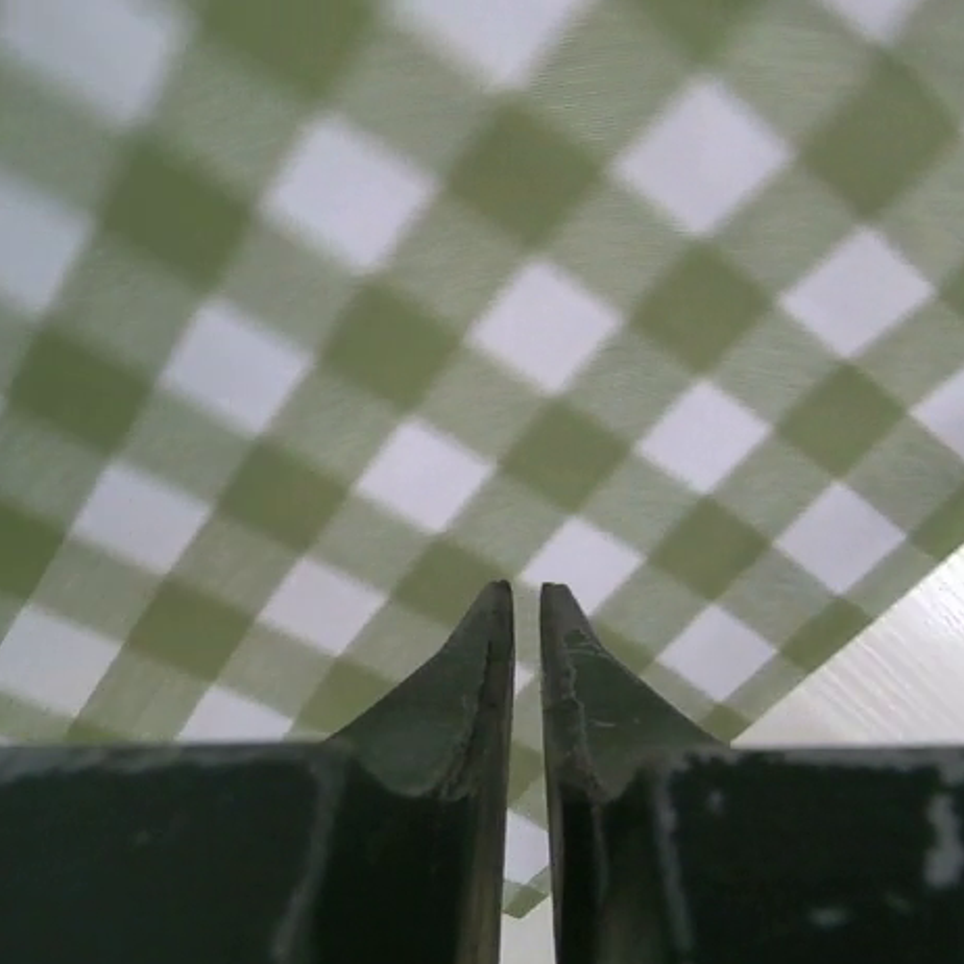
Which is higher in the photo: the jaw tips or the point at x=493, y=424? the point at x=493, y=424
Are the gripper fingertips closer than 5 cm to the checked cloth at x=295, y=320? no
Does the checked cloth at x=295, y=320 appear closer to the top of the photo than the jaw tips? yes
